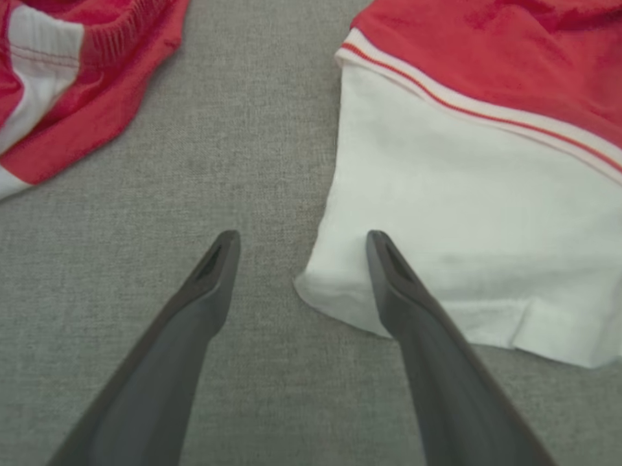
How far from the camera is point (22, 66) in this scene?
10.7 centimetres

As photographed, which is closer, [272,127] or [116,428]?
[116,428]

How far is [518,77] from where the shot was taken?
140 mm

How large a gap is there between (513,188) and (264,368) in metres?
0.110

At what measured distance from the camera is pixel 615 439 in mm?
115

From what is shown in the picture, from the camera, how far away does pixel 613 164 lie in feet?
0.378

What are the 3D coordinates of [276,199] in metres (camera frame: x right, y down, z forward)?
(-0.014, -0.014, 0.129)

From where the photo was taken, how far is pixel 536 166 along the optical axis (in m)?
0.117

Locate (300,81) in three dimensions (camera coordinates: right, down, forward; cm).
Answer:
(-0.5, -7.2, 14.8)

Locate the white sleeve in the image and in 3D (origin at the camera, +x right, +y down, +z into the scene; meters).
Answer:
(462,259), at (0.050, 0.009, 0.108)

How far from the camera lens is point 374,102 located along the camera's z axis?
0.127m

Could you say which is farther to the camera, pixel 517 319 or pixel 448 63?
pixel 448 63

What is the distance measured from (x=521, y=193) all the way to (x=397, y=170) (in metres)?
0.044

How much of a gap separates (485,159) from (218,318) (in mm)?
108

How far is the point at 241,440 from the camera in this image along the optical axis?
0.108 m

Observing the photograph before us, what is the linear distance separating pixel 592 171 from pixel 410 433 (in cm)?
11.3

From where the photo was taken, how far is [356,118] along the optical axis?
0.422ft

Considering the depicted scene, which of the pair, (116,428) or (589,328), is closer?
(116,428)
